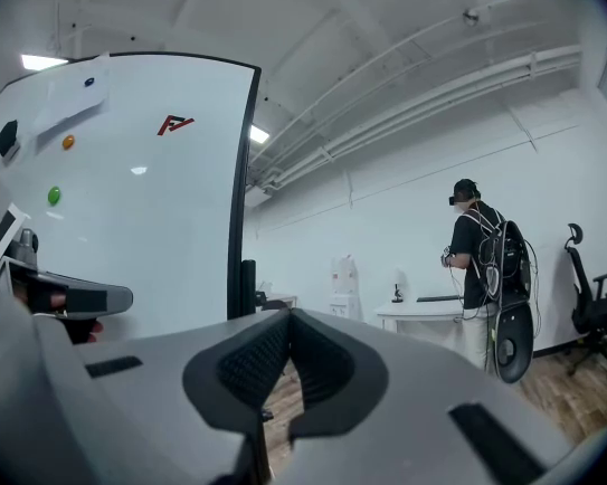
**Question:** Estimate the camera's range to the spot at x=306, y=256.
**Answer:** 299 centimetres

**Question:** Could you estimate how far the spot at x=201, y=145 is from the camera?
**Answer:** 25 centimetres

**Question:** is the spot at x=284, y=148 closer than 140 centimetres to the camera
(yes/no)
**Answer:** No

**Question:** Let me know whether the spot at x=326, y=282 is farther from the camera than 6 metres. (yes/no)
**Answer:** No

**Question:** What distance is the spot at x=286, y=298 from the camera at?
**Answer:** 288 centimetres

